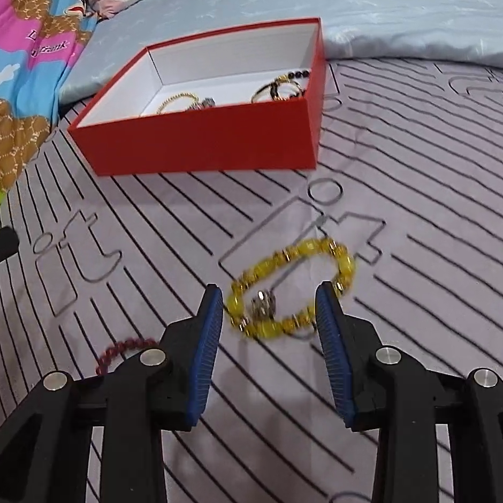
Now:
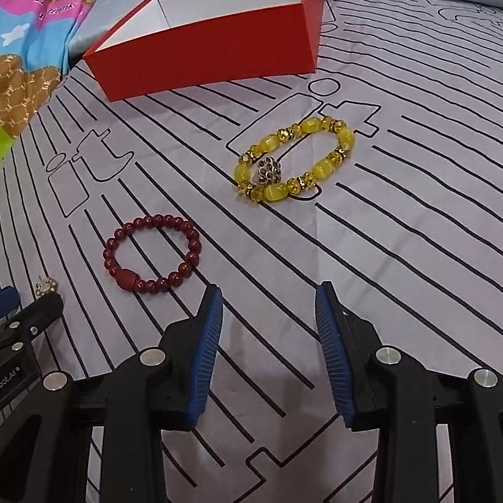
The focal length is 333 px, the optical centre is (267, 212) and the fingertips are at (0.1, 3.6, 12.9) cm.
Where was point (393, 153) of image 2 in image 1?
[395, 286]
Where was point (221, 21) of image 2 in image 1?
[216, 112]
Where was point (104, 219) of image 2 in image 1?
[94, 330]
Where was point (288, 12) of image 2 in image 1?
[290, 107]
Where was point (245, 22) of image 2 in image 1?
[242, 114]
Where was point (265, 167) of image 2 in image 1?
[259, 304]
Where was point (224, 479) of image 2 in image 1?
out of view
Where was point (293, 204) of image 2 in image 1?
[288, 342]
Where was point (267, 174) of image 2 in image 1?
[261, 311]
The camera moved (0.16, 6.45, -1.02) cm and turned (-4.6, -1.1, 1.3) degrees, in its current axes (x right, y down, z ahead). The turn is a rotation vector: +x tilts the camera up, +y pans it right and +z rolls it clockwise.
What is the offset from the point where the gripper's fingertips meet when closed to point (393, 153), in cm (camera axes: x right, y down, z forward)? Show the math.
In image 1: (395, 286)
Lens distortion: too large to triangulate
Depth by eye ≈ 19.6 cm
Right of the camera ≈ 7.8 cm
Down from the camera ≈ -3.7 cm
Offset = (right, down, depth) − fingertips = (7.8, -3.7, 19.6) − (0.1, 3.6, 12.9) = (7.7, -7.3, 6.7) cm
Between the fingers? no
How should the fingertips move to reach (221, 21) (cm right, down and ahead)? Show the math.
In image 1: (216, 112)
Lens distortion: too large to triangulate
Depth by eye ≈ 23.4 cm
Right of the camera ≈ -3.7 cm
Down from the camera ≈ -15.4 cm
Offset = (right, down, depth) − fingertips = (-3.7, -15.4, 23.4) − (0.1, 3.6, 12.9) = (-3.8, -19.0, 10.5) cm
Between the fingers? no
